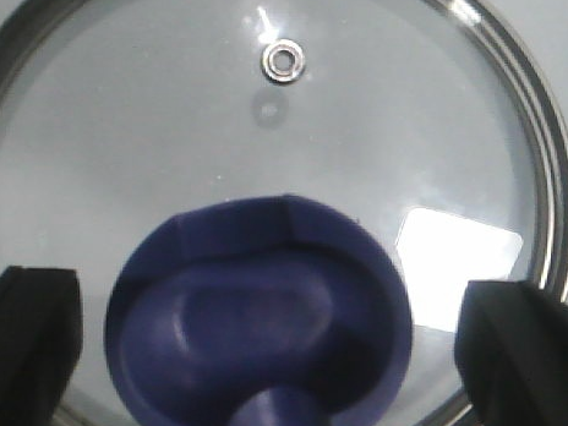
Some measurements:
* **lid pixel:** (258, 130)
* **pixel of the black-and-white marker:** no black-and-white marker visible
